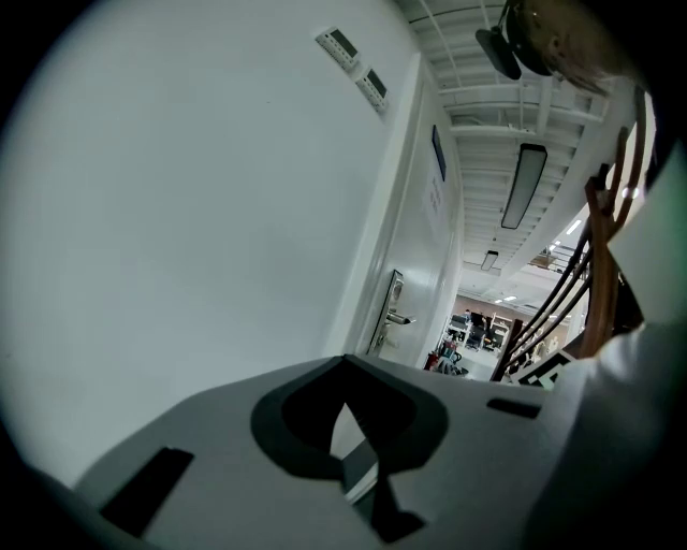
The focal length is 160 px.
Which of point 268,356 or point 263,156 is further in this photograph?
point 268,356

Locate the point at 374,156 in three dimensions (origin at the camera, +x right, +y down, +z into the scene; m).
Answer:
(0.058, -0.238, 0.281)

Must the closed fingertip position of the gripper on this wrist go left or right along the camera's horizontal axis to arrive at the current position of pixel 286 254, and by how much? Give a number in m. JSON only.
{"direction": "left", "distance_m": 0.083}

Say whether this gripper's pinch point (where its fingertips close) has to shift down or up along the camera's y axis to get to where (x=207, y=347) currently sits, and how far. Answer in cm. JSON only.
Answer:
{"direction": "down", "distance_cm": 2.9}

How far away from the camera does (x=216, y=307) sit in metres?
0.145

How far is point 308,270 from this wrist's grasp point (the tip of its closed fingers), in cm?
14.8

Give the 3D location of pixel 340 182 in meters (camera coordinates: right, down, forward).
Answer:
(-0.007, -0.147, 0.238)

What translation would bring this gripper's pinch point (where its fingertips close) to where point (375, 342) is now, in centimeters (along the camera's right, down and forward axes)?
(7.9, 14.2, 33.1)

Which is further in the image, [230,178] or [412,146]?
[412,146]

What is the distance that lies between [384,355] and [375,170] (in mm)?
581

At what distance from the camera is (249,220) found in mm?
155

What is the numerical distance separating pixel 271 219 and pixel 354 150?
0.196m

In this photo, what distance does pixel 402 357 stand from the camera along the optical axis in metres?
0.778

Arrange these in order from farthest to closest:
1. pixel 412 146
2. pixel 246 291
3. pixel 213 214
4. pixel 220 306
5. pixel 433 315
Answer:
pixel 433 315 → pixel 412 146 → pixel 246 291 → pixel 220 306 → pixel 213 214

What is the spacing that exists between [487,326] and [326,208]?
8787 mm

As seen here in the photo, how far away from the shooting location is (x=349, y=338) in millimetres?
303

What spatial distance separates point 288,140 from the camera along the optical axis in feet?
0.520

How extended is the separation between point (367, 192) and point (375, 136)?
12.6 cm

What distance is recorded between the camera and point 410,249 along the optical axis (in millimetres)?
515

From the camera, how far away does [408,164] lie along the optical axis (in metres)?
0.389

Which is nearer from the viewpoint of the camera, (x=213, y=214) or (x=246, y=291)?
(x=213, y=214)

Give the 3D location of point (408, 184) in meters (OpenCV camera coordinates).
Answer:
(0.182, -0.259, 0.413)

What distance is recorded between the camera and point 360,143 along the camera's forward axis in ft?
0.809

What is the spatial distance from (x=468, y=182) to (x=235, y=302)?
252.4 cm

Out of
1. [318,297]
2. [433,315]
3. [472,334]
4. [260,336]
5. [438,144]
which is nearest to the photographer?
[260,336]

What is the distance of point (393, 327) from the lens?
0.548 metres

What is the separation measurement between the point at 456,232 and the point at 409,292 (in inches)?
59.56
